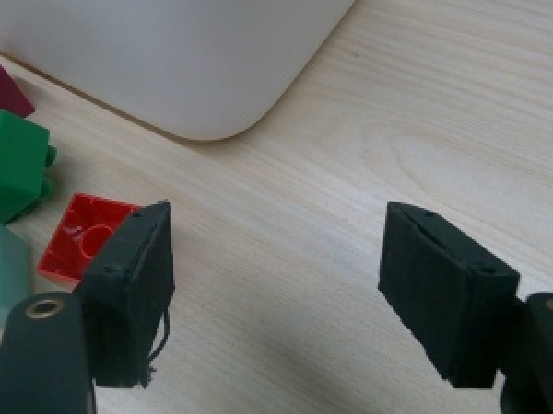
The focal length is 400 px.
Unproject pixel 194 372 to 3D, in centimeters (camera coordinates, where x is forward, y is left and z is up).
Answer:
(13.5, 2.8, -5.7)

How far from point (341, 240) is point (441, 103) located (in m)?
0.086

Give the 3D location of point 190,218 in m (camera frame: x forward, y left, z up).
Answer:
(0.163, 0.035, -0.005)

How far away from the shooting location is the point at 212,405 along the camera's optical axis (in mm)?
131

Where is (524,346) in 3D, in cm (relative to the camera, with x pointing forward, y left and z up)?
(6.7, -3.9, -2.2)

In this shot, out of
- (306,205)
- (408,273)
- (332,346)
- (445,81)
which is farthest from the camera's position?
(445,81)

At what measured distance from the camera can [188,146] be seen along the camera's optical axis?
0.589 ft

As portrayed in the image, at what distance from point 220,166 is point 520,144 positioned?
131mm

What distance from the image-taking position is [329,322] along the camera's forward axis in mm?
144

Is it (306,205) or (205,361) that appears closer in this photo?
(205,361)

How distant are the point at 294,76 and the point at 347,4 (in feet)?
0.178

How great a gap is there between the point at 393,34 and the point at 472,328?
18.2 cm

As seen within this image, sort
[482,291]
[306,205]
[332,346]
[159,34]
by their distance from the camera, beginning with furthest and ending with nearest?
[306,205]
[332,346]
[159,34]
[482,291]

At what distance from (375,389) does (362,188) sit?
76 millimetres

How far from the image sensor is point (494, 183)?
17.2cm

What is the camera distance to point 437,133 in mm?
184

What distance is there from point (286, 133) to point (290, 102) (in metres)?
0.019

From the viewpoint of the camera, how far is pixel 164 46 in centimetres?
12.4

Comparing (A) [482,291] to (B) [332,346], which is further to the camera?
(B) [332,346]

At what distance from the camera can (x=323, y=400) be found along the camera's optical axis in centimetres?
13.3

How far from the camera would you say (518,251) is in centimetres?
15.9

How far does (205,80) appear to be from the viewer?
0.447 ft

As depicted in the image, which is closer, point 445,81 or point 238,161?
point 238,161
